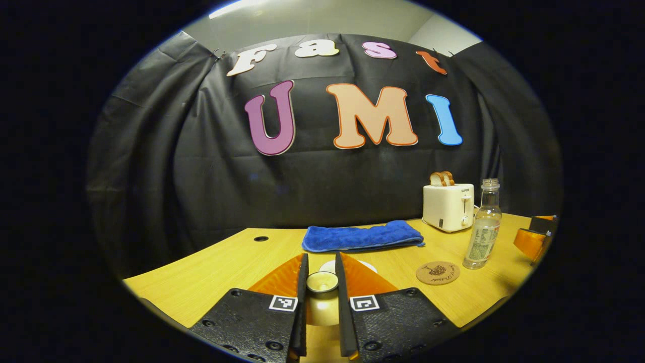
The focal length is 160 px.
How much farther away does the spot at (362,111) sit than the folded blue towel near (362,235)? Measure in mm.
Answer: 139 mm
What distance is there between the pale teacup lid near (322,282) and the round cork coaster near (438,273)? Measure in mm.
Answer: 265 mm
need distance the folded blue towel near (362,235) to the spot at (309,169)
Measure in mm.
Answer: 328 mm
What's the range from the camera to the pale teacup lid near (322,282)? Measure in mm.
Answer: 92 mm
i need the depth for the round cork coaster near (438,273)
Measure in mm.
Answer: 198 mm
Depth order question: does the spot at (376,228) come after the spot at (401,152) going away from the camera?
Answer: No
How far from the camera would you say the spot at (309,169) is? Measure in mm.
Answer: 593 mm
